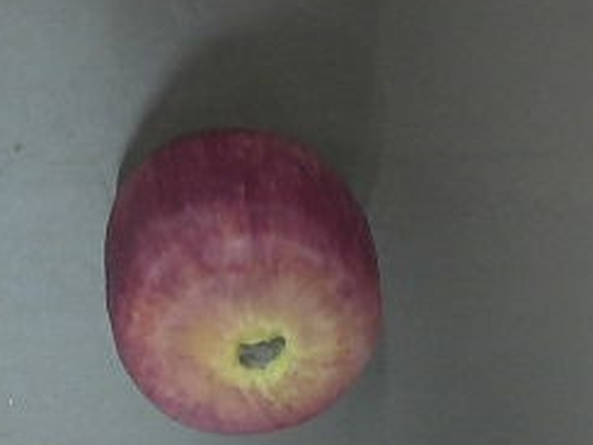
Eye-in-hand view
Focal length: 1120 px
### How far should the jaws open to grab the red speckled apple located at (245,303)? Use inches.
approx. 2.6 in

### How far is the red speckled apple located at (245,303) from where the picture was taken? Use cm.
approx. 25.5 cm

